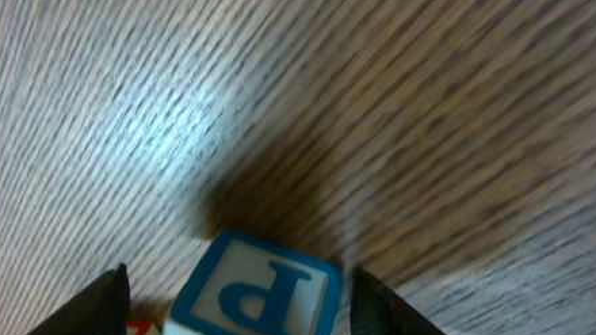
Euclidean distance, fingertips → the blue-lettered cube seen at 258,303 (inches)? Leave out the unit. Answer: 0.4
